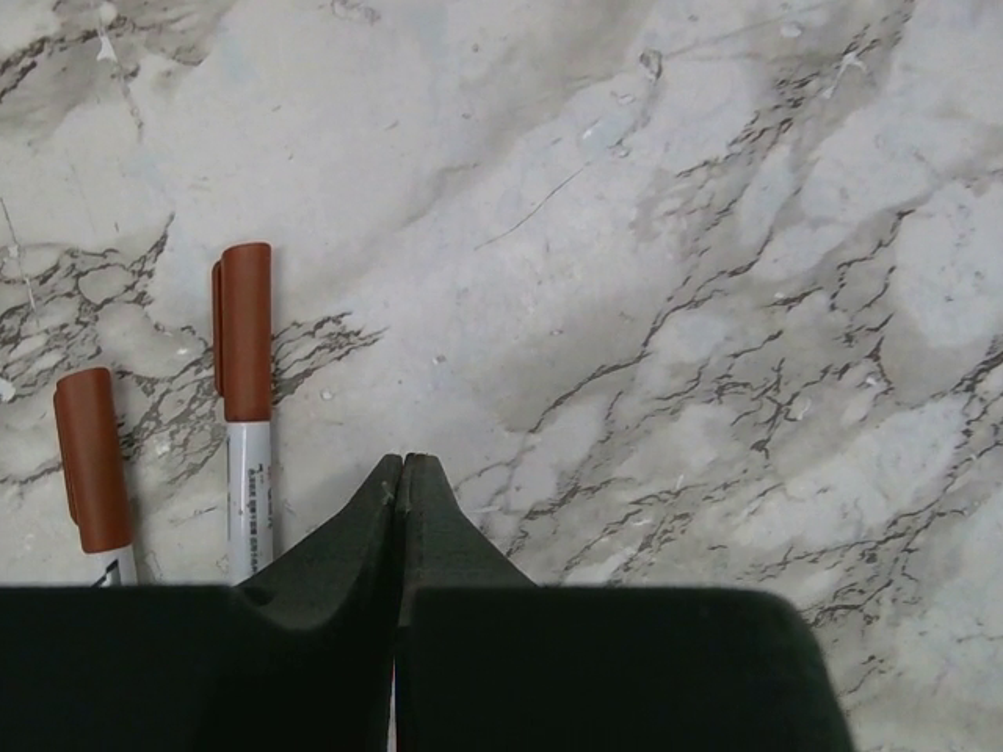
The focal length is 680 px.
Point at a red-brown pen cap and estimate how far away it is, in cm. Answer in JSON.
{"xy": [83, 392], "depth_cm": 15.3}
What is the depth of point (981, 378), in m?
0.187
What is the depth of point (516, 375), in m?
0.174
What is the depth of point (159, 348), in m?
0.165
